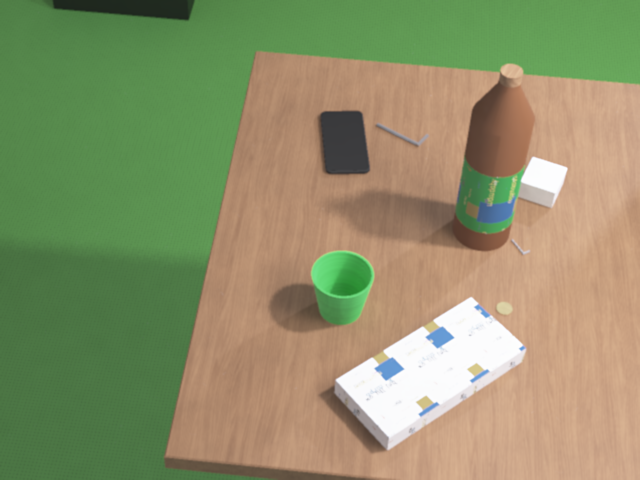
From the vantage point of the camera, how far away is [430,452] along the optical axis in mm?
1484

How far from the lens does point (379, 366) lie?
1.537 metres

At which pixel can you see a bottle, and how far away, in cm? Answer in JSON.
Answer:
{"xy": [493, 163], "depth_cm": 159.5}

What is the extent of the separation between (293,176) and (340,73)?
0.896 feet

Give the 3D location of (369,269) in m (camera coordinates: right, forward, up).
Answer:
(0.069, 1.600, -0.041)

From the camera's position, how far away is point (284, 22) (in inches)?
142.68

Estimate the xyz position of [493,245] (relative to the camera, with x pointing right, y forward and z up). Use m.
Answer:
(0.261, 1.721, -0.008)

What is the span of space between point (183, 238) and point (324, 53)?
87.0 centimetres

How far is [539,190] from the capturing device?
70.04 inches

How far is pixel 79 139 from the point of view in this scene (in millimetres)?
3226

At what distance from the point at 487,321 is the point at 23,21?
8.013 feet

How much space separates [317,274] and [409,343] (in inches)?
6.41

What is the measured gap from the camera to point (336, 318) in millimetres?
1608

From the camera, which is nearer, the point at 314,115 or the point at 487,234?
the point at 487,234

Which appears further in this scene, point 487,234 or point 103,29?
point 103,29

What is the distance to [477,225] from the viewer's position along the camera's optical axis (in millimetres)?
1690

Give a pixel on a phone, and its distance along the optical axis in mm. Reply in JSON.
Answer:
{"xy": [344, 142], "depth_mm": 1872}

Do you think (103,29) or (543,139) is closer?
(543,139)

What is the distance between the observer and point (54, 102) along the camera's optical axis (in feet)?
10.926
